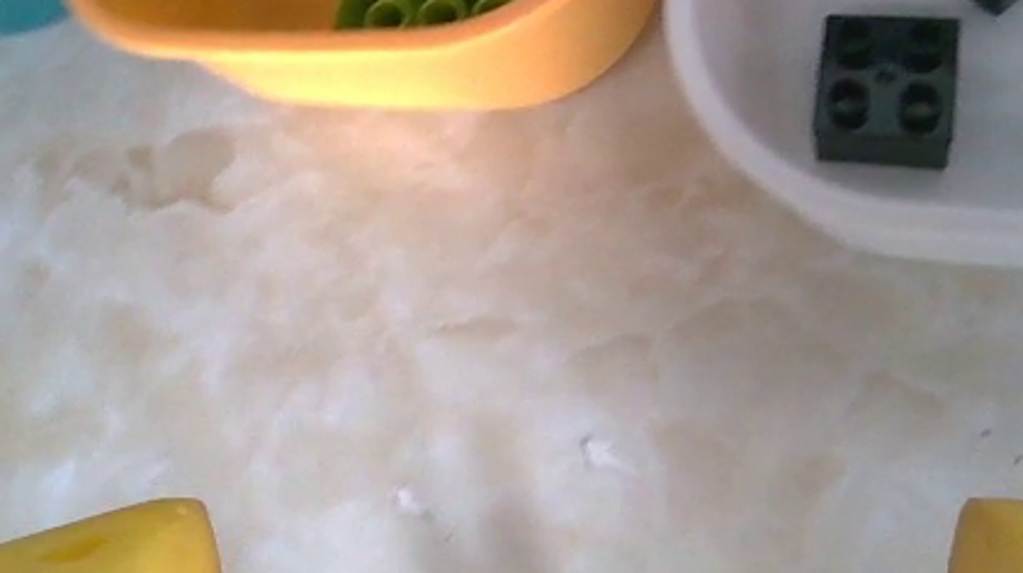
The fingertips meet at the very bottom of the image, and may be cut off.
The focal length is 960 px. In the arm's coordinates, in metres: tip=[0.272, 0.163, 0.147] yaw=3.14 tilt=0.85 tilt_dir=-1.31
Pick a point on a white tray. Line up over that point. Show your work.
White tray: pixel (968, 236)
Going straight down, the gripper lands at: (752, 548)
Gap right in the picture: about 0.048 m
Gap up in the picture: about 0.050 m
Picture right, in the arm's axes = (cos(yaw), sin(yaw)) = (cos(3.14), sin(3.14)) = (-1.000, 0.002)
Picture up, in the arm's axes = (-sin(yaw), cos(yaw)) = (-0.002, -1.000)
Move = gap right * picture right + gap up * picture up = 0.048 * (-1.000, 0.002) + 0.050 * (-0.002, -1.000) = (-0.048, -0.050) m
Goal = tip + move = (0.272, 0.163) + (-0.048, -0.050) = (0.224, 0.113) m
Length of the move = sqrt((-0.048)^2 + (-0.050)^2) = 0.069 m
Lined up before moving (within 0.02 m)? 0.069 >= 0.02, so no
